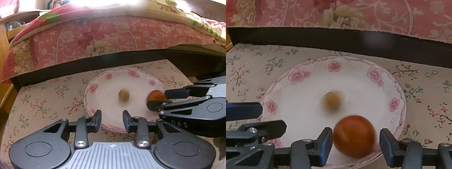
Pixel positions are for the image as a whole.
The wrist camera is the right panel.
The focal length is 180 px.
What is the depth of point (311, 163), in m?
0.093
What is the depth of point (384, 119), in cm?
21.1
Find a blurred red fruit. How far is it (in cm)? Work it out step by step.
Location: (354, 136)
Endpoints: (354, 115), (354, 158)
Apparent size = 158 - 115 = 43 px
True size ≈ 3.5 cm
Distance = focal length · true size / apparent size = 180 · 3.5 / 43 = 14.7 cm
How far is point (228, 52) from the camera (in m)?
0.373
